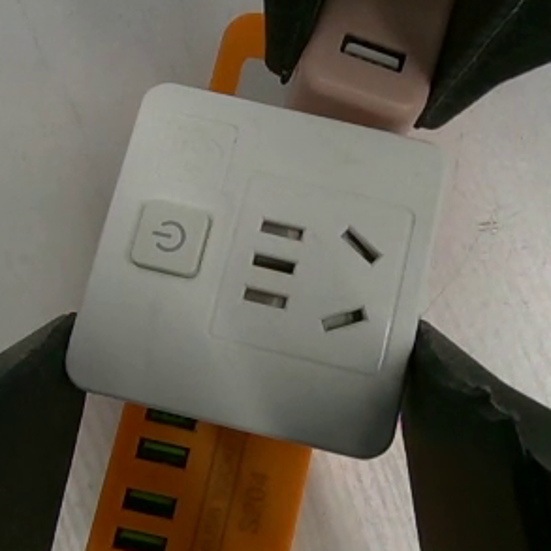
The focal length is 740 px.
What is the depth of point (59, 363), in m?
0.129
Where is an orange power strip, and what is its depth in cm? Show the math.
Position in the image: (190, 536)
Edge pixels: (100, 498), (290, 545)
Size in pixels = √((290 − 100)² + (545 − 498)²) = 196 px
Actual size ≈ 4.3 cm
Depth = focal length × actual size / size in pixels = 740 × 4.3 / 196 = 16.2 cm
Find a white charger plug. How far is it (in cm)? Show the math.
Position in the image: (254, 305)
Edge pixels: (105, 233), (422, 306)
Size in pixels = √((422 − 105)² + (306 − 233)²) = 325 px
Actual size ≈ 5.7 cm
Depth = focal length × actual size / size in pixels = 740 × 5.7 / 325 = 13.0 cm
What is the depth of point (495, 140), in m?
0.238
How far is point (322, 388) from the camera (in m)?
0.126
